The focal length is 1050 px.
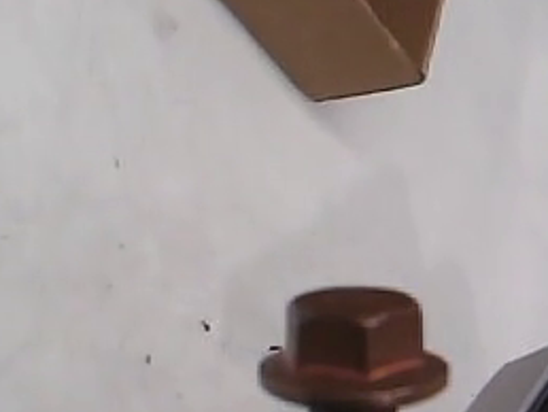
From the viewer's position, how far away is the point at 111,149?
318mm

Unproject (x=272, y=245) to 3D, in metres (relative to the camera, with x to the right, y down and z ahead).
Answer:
(0.000, 0.014, 0.379)

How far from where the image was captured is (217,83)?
1.189ft

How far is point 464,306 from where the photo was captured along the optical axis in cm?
49.6

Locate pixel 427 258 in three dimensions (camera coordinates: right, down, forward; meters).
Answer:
(0.070, 0.024, 0.472)

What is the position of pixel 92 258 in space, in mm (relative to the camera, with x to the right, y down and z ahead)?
(-52, 15, 307)

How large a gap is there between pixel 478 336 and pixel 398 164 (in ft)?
0.348

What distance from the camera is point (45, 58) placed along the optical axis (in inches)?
11.86

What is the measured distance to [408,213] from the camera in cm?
46.2

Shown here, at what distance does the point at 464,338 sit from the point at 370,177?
105 millimetres

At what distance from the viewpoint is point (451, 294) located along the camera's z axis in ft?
1.600

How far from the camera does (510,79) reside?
1.873 feet

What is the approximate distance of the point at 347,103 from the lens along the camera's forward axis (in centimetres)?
43.0

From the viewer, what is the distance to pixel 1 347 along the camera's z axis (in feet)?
0.913

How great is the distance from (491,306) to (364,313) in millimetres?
432

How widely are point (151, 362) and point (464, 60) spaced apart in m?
0.270

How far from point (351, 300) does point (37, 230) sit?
19.8cm
